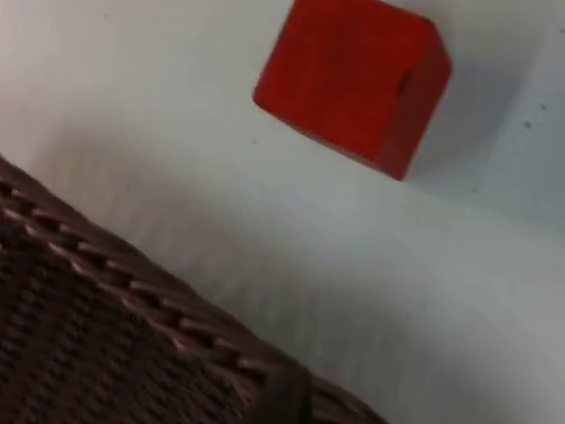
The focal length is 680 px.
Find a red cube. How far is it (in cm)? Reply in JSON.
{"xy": [357, 73], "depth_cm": 22.4}
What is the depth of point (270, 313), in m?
0.275
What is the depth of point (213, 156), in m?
0.289
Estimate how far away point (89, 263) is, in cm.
22.9
